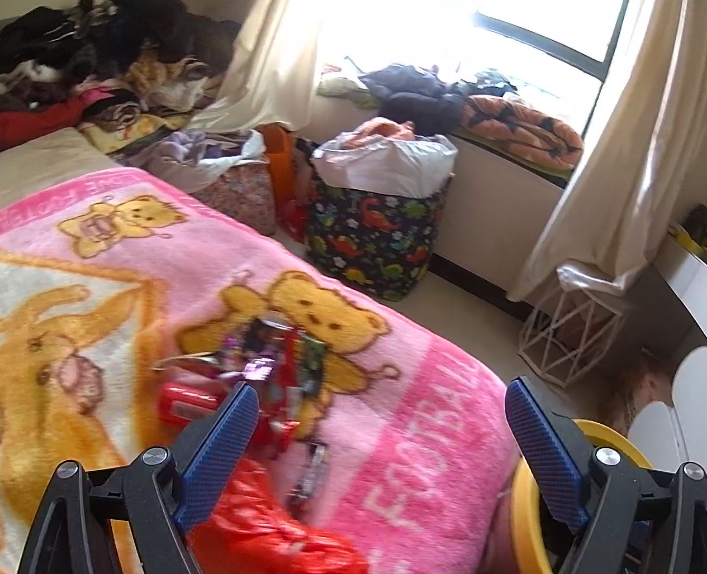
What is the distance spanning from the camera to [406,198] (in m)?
1.093

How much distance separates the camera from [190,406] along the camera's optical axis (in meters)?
0.224

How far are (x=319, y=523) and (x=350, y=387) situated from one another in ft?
0.484

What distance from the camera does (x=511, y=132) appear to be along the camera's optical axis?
3.941 ft

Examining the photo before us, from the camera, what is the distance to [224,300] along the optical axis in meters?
0.354

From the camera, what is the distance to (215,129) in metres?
1.335

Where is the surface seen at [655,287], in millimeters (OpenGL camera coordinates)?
(1235, 8, -1008)

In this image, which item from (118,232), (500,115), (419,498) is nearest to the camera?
(419,498)

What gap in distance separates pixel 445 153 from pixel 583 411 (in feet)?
3.678

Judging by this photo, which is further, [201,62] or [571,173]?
[201,62]

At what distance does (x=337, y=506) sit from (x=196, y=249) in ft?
1.202

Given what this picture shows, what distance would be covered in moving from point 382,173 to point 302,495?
3.301 ft

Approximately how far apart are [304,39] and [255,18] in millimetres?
289

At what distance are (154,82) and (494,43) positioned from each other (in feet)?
6.131

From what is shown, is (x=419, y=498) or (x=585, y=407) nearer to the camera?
(x=419, y=498)

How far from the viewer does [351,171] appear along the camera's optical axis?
42.05 inches

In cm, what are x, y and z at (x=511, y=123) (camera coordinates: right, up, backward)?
(64.1, 68.6, -120.3)

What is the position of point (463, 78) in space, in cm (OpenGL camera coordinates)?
(51.2, 102.2, -139.0)

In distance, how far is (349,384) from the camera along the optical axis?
0.334 metres

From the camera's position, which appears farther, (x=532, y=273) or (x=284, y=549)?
(x=532, y=273)

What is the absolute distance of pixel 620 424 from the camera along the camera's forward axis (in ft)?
2.763

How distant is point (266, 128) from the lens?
1.426m

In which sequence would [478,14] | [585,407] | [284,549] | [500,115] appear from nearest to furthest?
1. [284,549]
2. [585,407]
3. [500,115]
4. [478,14]
